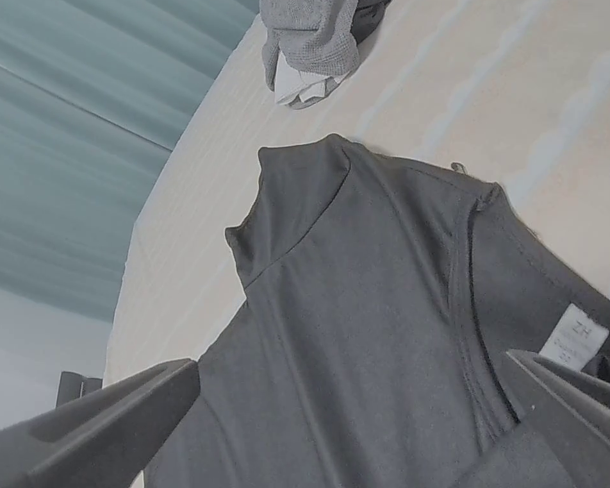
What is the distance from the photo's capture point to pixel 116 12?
3.703 ft

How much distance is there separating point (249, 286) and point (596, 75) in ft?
1.06

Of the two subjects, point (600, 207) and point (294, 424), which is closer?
point (600, 207)

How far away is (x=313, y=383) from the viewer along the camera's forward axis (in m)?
0.22

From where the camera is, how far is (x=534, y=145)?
5.81 inches

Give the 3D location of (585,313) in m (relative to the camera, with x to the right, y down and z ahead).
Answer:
(0.114, 0.033, 0.109)

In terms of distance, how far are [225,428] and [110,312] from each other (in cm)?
253.4

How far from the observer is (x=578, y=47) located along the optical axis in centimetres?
13.1

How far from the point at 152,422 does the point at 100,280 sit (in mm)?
2486

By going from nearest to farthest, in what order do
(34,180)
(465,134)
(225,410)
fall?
(465,134)
(225,410)
(34,180)

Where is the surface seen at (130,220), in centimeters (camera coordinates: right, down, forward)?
(-103.4, -11.7, 186.3)

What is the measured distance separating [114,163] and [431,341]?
1852mm

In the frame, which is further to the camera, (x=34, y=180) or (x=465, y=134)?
(x=34, y=180)

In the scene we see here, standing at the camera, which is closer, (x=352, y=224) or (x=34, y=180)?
(x=352, y=224)

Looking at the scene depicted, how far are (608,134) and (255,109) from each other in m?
0.54

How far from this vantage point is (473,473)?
11.9 cm

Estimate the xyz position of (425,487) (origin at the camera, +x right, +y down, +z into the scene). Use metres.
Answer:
(0.056, 0.123, 0.142)

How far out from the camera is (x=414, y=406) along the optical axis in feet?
0.54

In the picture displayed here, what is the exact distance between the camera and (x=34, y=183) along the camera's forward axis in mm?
1566

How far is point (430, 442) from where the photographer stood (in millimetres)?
151

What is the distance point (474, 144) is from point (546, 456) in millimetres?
168

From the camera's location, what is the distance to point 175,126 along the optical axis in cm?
154.1

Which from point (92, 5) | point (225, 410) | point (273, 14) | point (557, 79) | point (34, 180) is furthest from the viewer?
point (34, 180)
